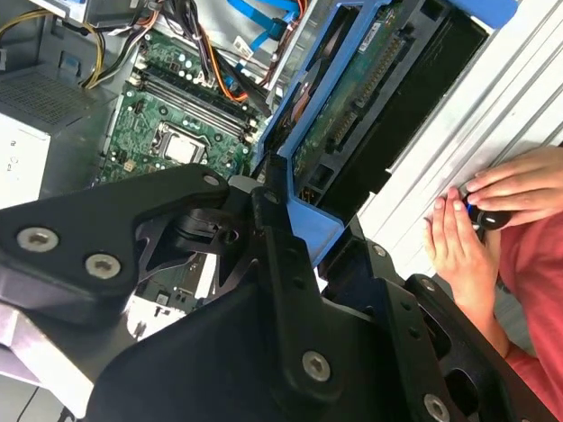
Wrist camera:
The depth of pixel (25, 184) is 34.5 cm.
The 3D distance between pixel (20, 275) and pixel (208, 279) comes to 46.6 cm.
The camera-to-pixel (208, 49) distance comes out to 36.1 cm.
